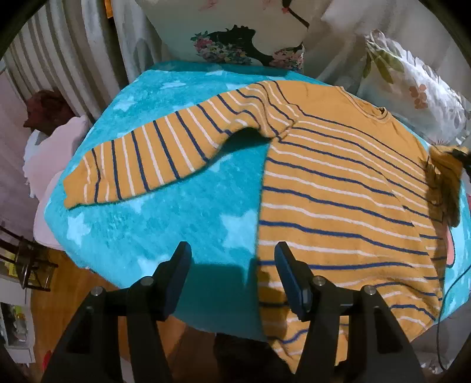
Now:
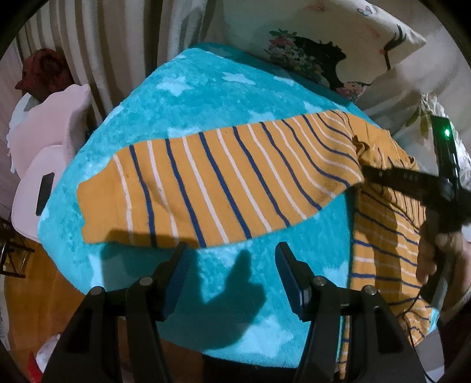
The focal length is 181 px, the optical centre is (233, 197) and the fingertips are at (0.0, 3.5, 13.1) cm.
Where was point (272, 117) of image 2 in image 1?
[190, 105]
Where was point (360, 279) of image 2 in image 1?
[270, 227]
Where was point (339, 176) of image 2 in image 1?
[228, 129]
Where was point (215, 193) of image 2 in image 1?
[133, 166]
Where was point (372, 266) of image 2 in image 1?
[293, 213]
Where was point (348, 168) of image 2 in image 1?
[239, 120]
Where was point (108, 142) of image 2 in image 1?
[84, 151]
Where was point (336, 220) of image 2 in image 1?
[239, 171]
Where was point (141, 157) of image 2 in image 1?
[97, 154]
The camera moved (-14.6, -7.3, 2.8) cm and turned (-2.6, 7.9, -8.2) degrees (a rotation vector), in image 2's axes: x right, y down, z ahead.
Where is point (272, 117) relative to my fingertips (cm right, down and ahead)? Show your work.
Match in image 1: (190, 105)
Lens distortion: too large to triangulate
Depth by eye ~ 24.3 cm
Right of the camera ~ 5.7 cm
Down from the camera ~ -11.6 cm
Offset = (right, down, depth) - fingertips = (5.7, -11.6, 24.3) - (0.0, 3.5, 13.1) = (5.7, -15.1, 11.2) cm
Between the fingers? no
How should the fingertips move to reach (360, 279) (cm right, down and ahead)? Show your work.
Match in image 1: (270, 227)
Lens distortion: too large to triangulate
Depth by eye ~ 16.9 cm
Right of the camera ~ 16.0 cm
Down from the camera ~ 10.4 cm
Offset = (right, down, depth) - fingertips = (16.0, 10.4, 16.9) - (0.0, 3.5, 13.1) = (16.0, 6.9, 3.8) cm
Between the fingers? no
